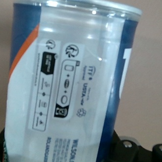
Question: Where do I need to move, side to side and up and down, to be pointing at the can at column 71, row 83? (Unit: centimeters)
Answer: Correction is 1.0cm right and 5.3cm up.

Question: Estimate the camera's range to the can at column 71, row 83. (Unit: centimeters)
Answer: It's roughly 9.3cm from the lens.

